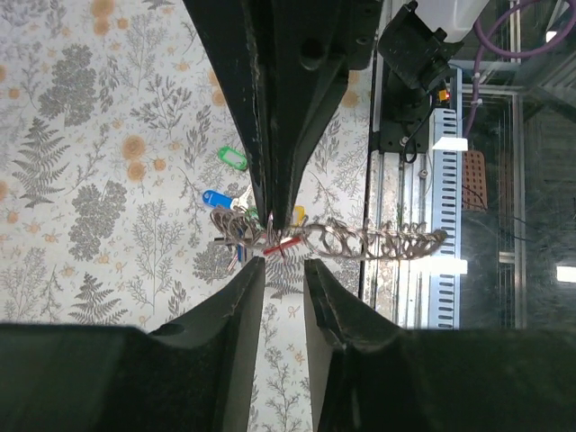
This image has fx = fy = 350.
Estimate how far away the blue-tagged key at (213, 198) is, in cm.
53.8
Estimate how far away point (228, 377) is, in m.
0.07
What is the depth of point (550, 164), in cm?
49.6
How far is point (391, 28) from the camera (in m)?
0.41
